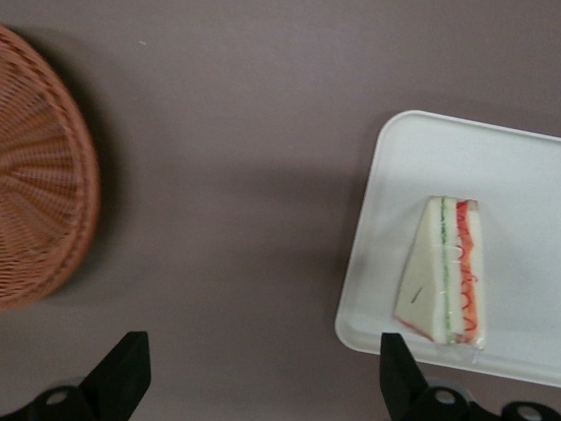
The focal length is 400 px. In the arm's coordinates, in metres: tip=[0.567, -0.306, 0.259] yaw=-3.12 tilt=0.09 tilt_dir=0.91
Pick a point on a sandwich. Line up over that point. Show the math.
Sandwich: pixel (446, 284)
Going straight down, the gripper lands at: (298, 204)
Gap right in the image ≈ 0.134 m
Gap up in the image ≈ -0.055 m
Image right, in the arm's axes = (cos(yaw), sin(yaw)) = (cos(-3.12), sin(-3.12)) = (-1.000, -0.022)
Image up, in the arm's axes = (-sin(yaw), cos(yaw)) = (0.022, -1.000)
Move = gap right × image right + gap up × image up = 0.134 × (-1.000, -0.022) + (-0.055) × (0.022, -1.000) = (-0.135, 0.052) m
New position = tip + move = (0.567, -0.306) + (-0.135, 0.052) = (0.432, -0.254) m
Distance to move = √((-0.135)² + 0.052²) = 0.145 m
Lined up before the move (within 0.02 m)? 0.145 ≥ 0.02, so no
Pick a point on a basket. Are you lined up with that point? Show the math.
Basket: pixel (20, 166)
Going straight down, the gripper lands at: (298, 204)
Gap right in the image ≈ -0.280 m
Gap up in the image ≈ 0.044 m
Image right, in the arm's axes = (cos(yaw), sin(yaw)) = (cos(-3.12), sin(-3.12)) = (-1.000, -0.022)
Image up, in the arm's axes = (-sin(yaw), cos(yaw)) = (0.022, -1.000)
Move = gap right × image right + gap up × image up = -0.280 × (-1.000, -0.022) + 0.044 × (0.022, -1.000) = (0.281, -0.038) m
New position = tip + move = (0.567, -0.306) + (0.281, -0.038) = (0.848, -0.344) m
Distance to move = √(0.281² + (-0.038)²) = 0.284 m
Lined up (within 0.02 m)? 0.284 ≥ 0.02, so no
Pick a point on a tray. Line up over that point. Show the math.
Tray: pixel (539, 187)
Going straight down, the gripper lands at: (298, 204)
Gap right in the image ≈ 0.243 m
Gap up in the image ≈ 0.018 m
Image right, in the arm's axes = (cos(yaw), sin(yaw)) = (cos(-3.12), sin(-3.12)) = (-1.000, -0.022)
Image up, in the arm's axes = (-sin(yaw), cos(yaw)) = (0.022, -1.000)
Move = gap right × image right + gap up × image up = 0.243 × (-1.000, -0.022) + 0.018 × (0.022, -1.000) = (-0.243, -0.023) m
New position = tip + move = (0.567, -0.306) + (-0.243, -0.023) = (0.324, -0.329) m
Distance to move = √((-0.243)² + (-0.023)²) = 0.244 m
Lined up before the move (within 0.02 m)? 0.244 ≥ 0.02, so no
